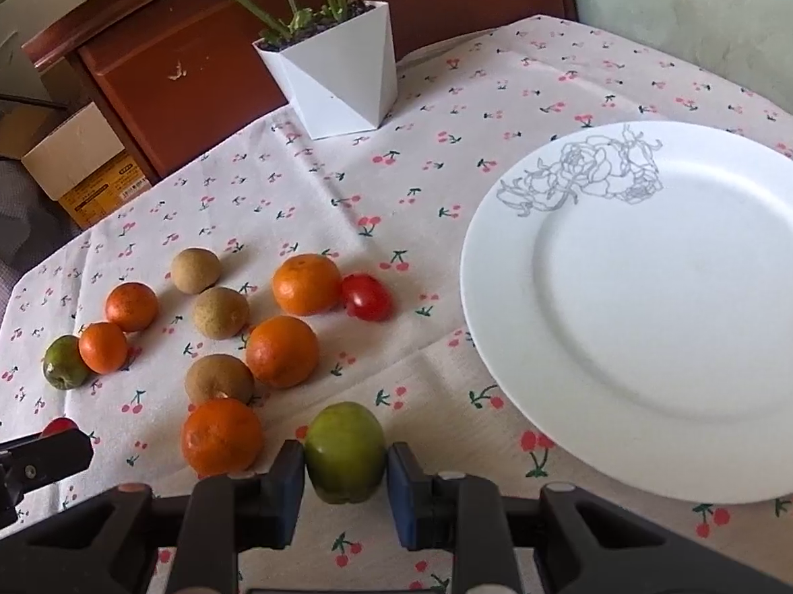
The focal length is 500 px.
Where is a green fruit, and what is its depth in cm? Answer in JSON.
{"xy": [343, 440], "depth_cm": 13.7}
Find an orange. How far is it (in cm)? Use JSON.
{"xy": [283, 348], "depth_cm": 20.4}
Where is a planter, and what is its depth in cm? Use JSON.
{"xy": [340, 84], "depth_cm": 31.2}
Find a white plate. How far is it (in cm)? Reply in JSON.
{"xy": [670, 297], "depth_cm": 17.2}
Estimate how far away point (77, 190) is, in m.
0.52
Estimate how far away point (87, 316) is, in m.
0.32
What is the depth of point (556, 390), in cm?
16.2
